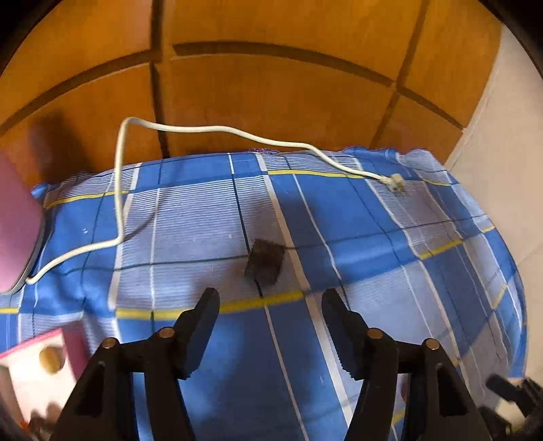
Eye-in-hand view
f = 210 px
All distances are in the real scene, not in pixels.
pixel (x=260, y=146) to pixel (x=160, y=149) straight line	155 mm.
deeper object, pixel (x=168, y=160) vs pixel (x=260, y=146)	Pixel (x=260, y=146).
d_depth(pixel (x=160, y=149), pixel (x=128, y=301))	123 mm.
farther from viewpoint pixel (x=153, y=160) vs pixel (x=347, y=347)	Pixel (x=153, y=160).
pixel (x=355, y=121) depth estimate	310 mm.
